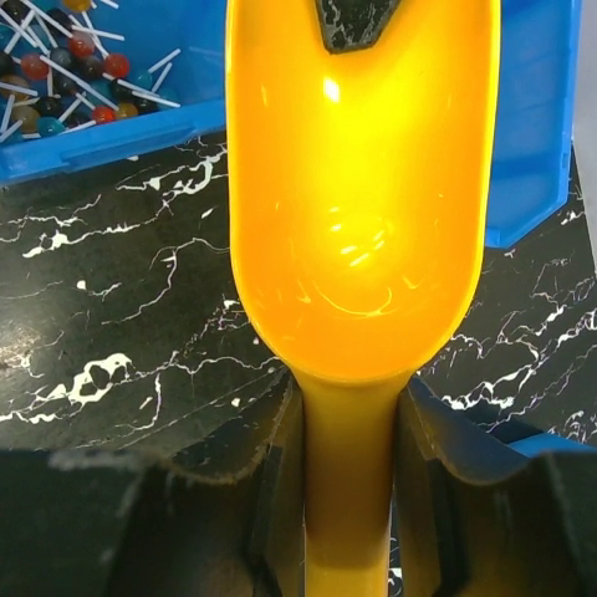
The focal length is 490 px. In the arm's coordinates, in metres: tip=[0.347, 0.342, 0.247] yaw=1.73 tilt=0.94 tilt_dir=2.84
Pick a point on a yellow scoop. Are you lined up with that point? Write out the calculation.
Yellow scoop: at (360, 149)
Going straight down, the gripper lands at: (186, 314)
Offset right in the image ~ -0.008 m (measured in the arm's xy plane; from this camera angle, the point appears right of the landing spot)
Offset up in the image ~ 0.060 m
Image right, in the arm's axes = (cos(yaw), sin(yaw)) = (cos(1.73), sin(1.73)) = (-0.159, 0.987)
Image up, in the arm's axes = (-sin(yaw), cos(yaw)) = (-0.987, -0.159)
Move = offset right * image right + offset up * image up = -0.008 * (-0.159, 0.987) + 0.060 * (-0.987, -0.159) = (-0.058, -0.017) m
New position = tip + move = (0.347, 0.342) + (-0.058, -0.017) = (0.289, 0.325) m
Distance to move = sqrt((-0.058)**2 + (-0.017)**2) = 0.060 m
Lined up (within 0.02 m)? 0.060 >= 0.02, so no
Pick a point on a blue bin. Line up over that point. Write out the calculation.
Blue bin: at (529, 187)
Going straight down, the gripper lands at: (186, 314)
Offset right in the image ~ 0.251 m
Offset up in the image ~ 0.096 m
Image right, in the arm's axes = (cos(yaw), sin(yaw)) = (cos(1.73), sin(1.73)) = (-0.159, 0.987)
Image up, in the arm's axes = (-sin(yaw), cos(yaw)) = (-0.987, -0.159)
Move = offset right * image right + offset up * image up = 0.251 * (-0.159, 0.987) + 0.096 * (-0.987, -0.159) = (-0.135, 0.232) m
New position = tip + move = (0.347, 0.342) + (-0.135, 0.232) = (0.212, 0.574) m
Distance to move = sqrt((-0.135)**2 + 0.232**2) = 0.268 m
Lined up already (within 0.02 m)? 0.268 >= 0.02, so no
